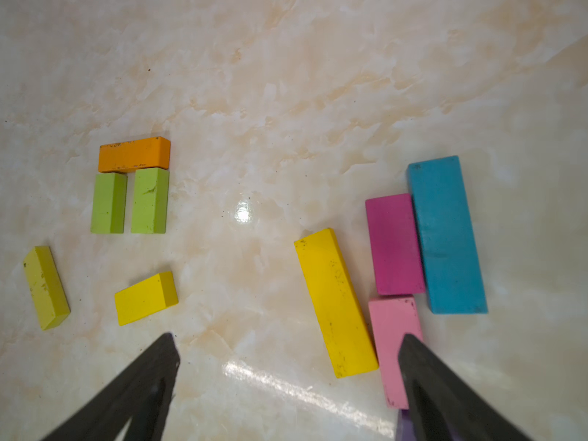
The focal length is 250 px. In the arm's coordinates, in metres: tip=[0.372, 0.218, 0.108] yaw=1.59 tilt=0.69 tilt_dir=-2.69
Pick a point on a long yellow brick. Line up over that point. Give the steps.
Long yellow brick: at (335, 302)
Where the gripper would land: (333, 310)
Gap right in the picture ~ 0.002 m
Gap up in the picture ~ 0.005 m
Picture right, in the arm's axes = (cos(yaw), sin(yaw)) = (cos(1.59), sin(1.59)) = (-0.019, 1.000)
Picture up, in the arm's axes = (-sin(yaw), cos(yaw)) = (-1.000, -0.019)
Move = gap right * picture right + gap up * picture up = 0.002 * (-0.019, 1.000) + 0.005 * (-1.000, -0.019) = (-0.005, 0.002) m
New position = tip + move = (0.372, 0.218) + (-0.005, 0.002) = (0.367, 0.220) m
Length of the move = sqrt((-0.005)**2 + 0.002**2) = 0.005 m
Lined up to begin with (within 0.02 m)? 0.005 < 0.02, so yes
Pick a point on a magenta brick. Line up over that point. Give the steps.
Magenta brick: at (393, 244)
Where the gripper would land: (333, 310)
Gap right in the picture ~ 0.041 m
Gap up in the picture ~ 0.042 m
Picture right, in the arm's axes = (cos(yaw), sin(yaw)) = (cos(1.59), sin(1.59)) = (-0.019, 1.000)
Picture up, in the arm's axes = (-sin(yaw), cos(yaw)) = (-1.000, -0.019)
Move = gap right * picture right + gap up * picture up = 0.041 * (-0.019, 1.000) + 0.042 * (-1.000, -0.019) = (-0.043, 0.040) m
New position = tip + move = (0.372, 0.218) + (-0.043, 0.040) = (0.329, 0.258) m
Length of the move = sqrt((-0.043)**2 + 0.040**2) = 0.059 m
Lined up to begin with (within 0.02 m)? 0.059 >= 0.02, so no
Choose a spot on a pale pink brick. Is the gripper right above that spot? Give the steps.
Pale pink brick: at (393, 336)
Where the gripper would land: (333, 310)
Gap right in the picture ~ 0.039 m
Gap up in the picture ~ -0.012 m
Picture right, in the arm's axes = (cos(yaw), sin(yaw)) = (cos(1.59), sin(1.59)) = (-0.019, 1.000)
Picture up, in the arm's axes = (-sin(yaw), cos(yaw)) = (-1.000, -0.019)
Move = gap right * picture right + gap up * picture up = 0.039 * (-0.019, 1.000) + (-0.012) * (-1.000, -0.019) = (0.011, 0.039) m
New position = tip + move = (0.372, 0.218) + (0.011, 0.039) = (0.383, 0.257) m
Length of the move = sqrt(0.011**2 + 0.039**2) = 0.041 m
Lined up (within 0.02 m)? 0.041 >= 0.02, so no
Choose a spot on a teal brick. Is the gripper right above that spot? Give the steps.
Teal brick: at (446, 237)
Where the gripper would land: (333, 310)
Gap right in the picture ~ 0.072 m
Gap up in the picture ~ 0.047 m
Picture right, in the arm's axes = (cos(yaw), sin(yaw)) = (cos(1.59), sin(1.59)) = (-0.019, 1.000)
Picture up, in the arm's axes = (-sin(yaw), cos(yaw)) = (-1.000, -0.019)
Move = gap right * picture right + gap up * picture up = 0.072 * (-0.019, 1.000) + 0.047 * (-1.000, -0.019) = (-0.048, 0.071) m
New position = tip + move = (0.372, 0.218) + (-0.048, 0.071) = (0.324, 0.289) m
Length of the move = sqrt((-0.048)**2 + 0.071**2) = 0.086 m
Lined up (within 0.02 m)? 0.086 >= 0.02, so no
